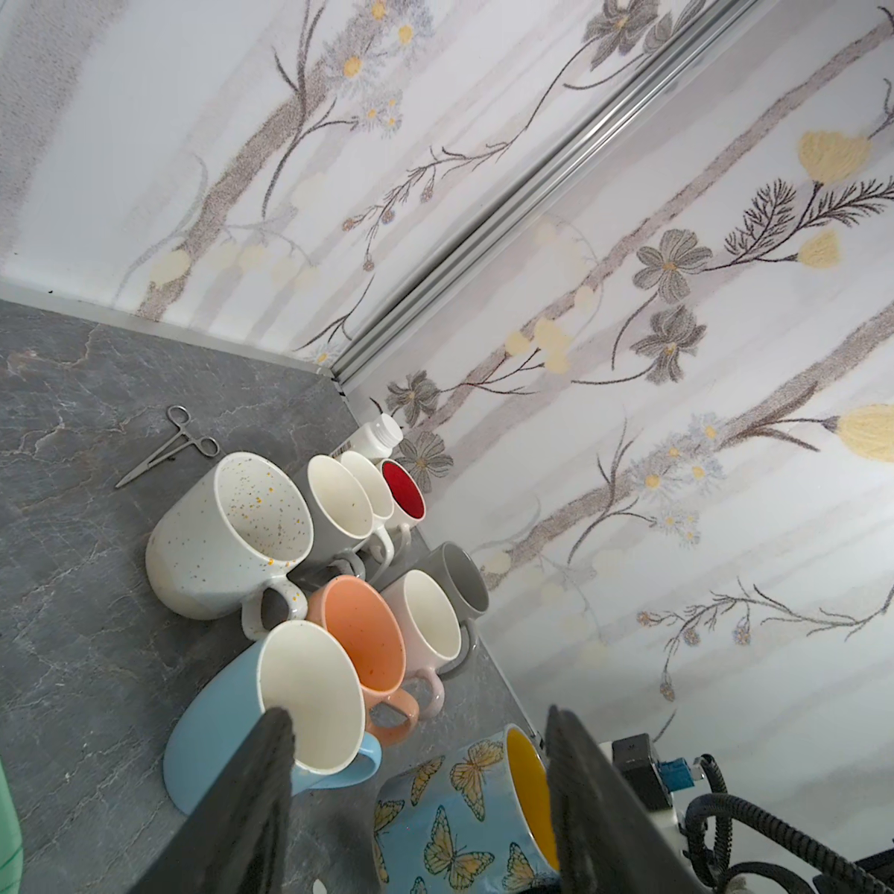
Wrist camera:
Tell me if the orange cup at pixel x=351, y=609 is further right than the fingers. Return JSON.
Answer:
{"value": false}
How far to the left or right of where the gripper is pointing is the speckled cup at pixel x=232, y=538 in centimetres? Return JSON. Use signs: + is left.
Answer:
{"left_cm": 12.2}
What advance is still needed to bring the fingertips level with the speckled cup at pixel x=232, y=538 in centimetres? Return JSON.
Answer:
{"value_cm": 20.3}
